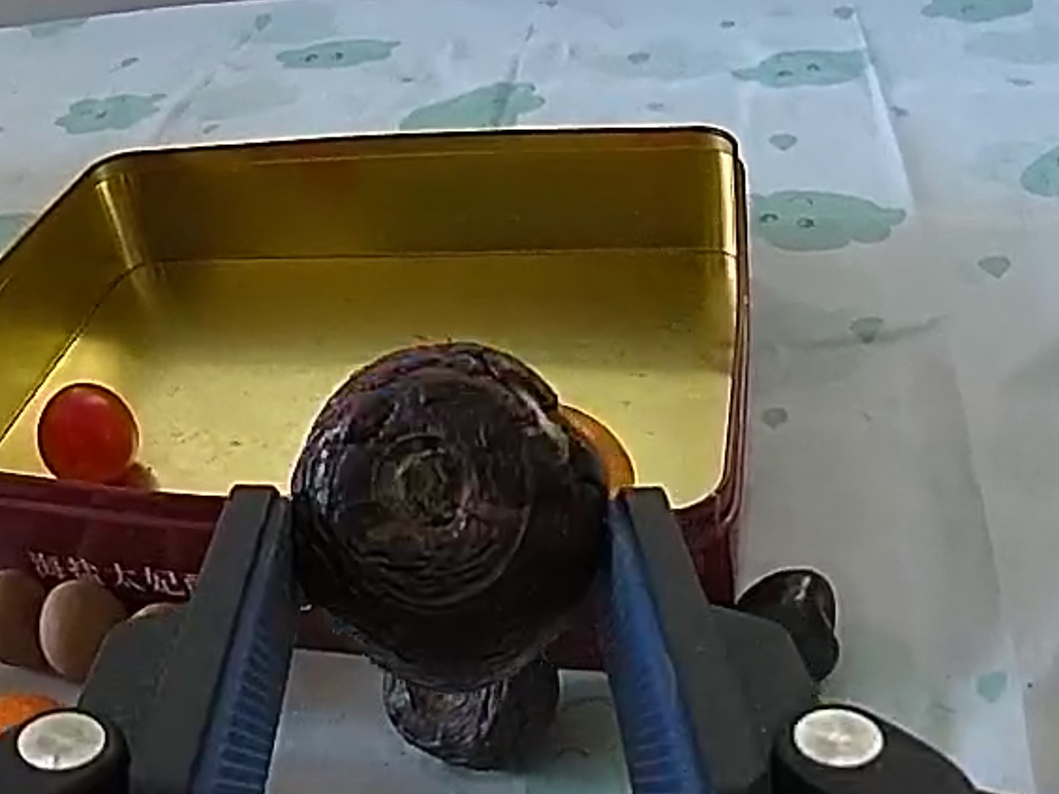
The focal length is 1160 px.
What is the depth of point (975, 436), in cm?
29.6
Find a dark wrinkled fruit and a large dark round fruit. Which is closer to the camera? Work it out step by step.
Dark wrinkled fruit: at (489, 727), depth: about 22.3 cm
Large dark round fruit: at (447, 498), depth: about 10.9 cm
Compare the depths: 10.9 < 22.3
Answer: large dark round fruit
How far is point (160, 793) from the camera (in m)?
0.070
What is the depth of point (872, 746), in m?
0.071
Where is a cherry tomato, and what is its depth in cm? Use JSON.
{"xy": [81, 430], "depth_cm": 32.8}
